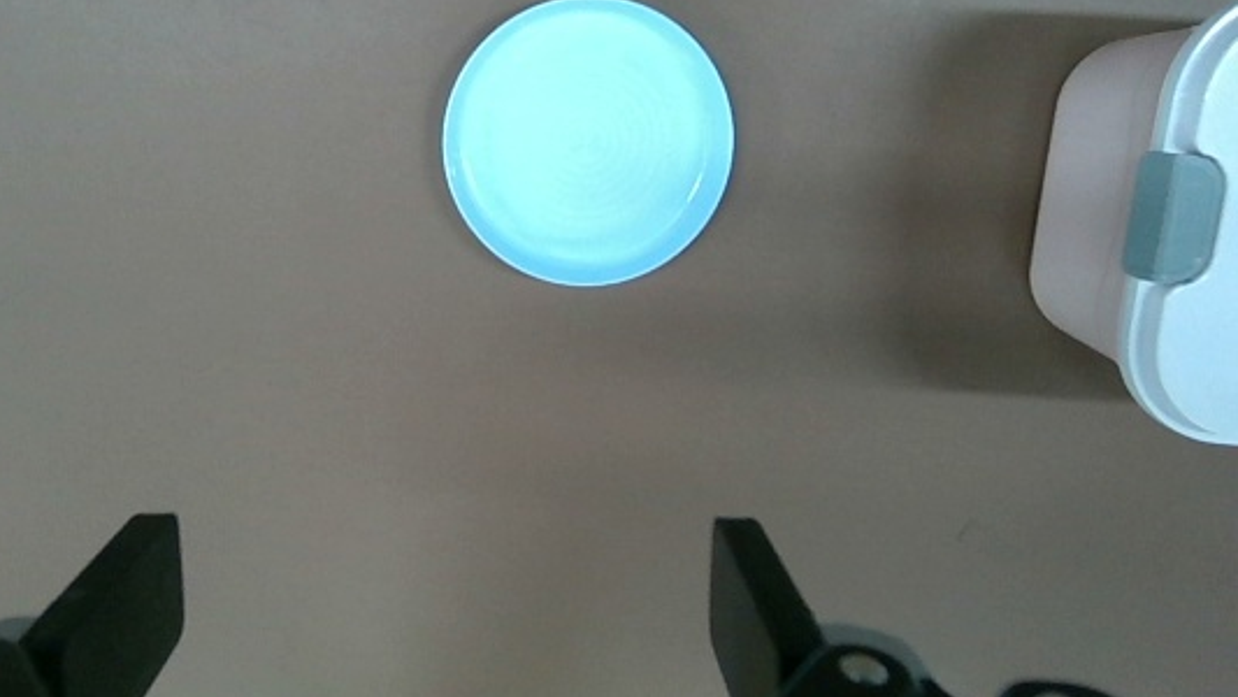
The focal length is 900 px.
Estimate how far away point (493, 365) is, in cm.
62.1
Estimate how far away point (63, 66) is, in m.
0.587
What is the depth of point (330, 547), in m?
0.644
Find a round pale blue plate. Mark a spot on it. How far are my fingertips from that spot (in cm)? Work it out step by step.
Where the fingertips would meet: pixel (445, 568), depth ~ 16.4 cm
Round pale blue plate: pixel (591, 112), depth ~ 58.8 cm
Forward = object depth - fingertip depth = 58.8 - 16.4 = 42.4 cm
Right of the fingertips ~ 6.8 cm
Down from the fingertips ~ -13.7 cm
Distance = sqrt(forward**2 + right**2 + down**2) = sqrt(42.4**2 + 6.8**2 + (-13.7)**2) = 45.1 cm
